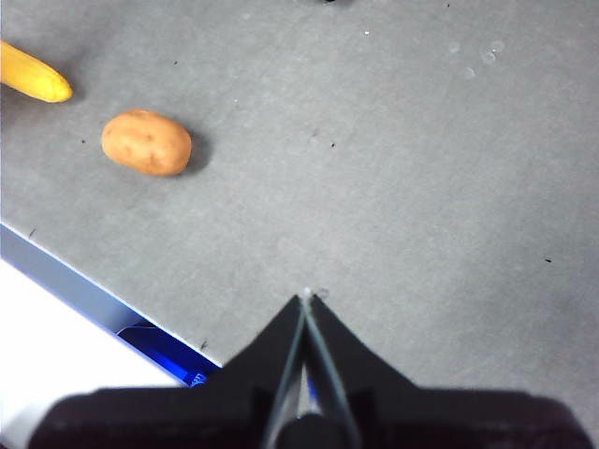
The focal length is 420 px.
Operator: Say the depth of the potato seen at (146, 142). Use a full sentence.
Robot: The range from the camera to the potato seen at (146, 142) is 0.411 meters.
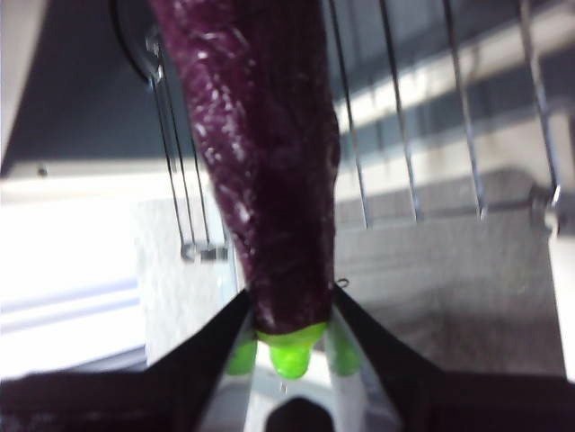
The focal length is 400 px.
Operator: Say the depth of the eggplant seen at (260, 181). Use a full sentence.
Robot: The range from the camera to the eggplant seen at (260, 181) is 0.092 meters.
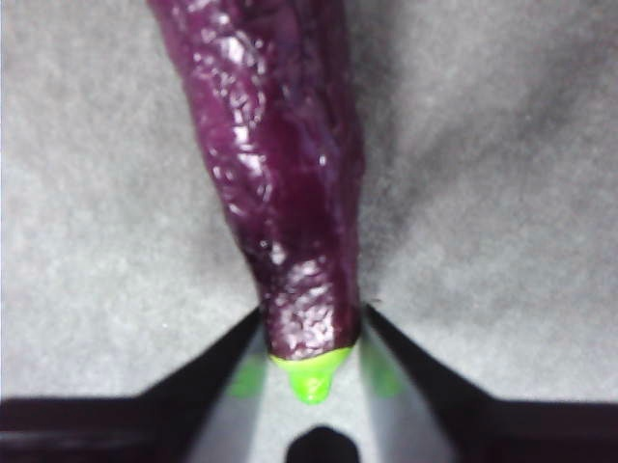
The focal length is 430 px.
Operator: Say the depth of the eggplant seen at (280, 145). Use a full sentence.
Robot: The range from the camera to the eggplant seen at (280, 145) is 0.083 meters.
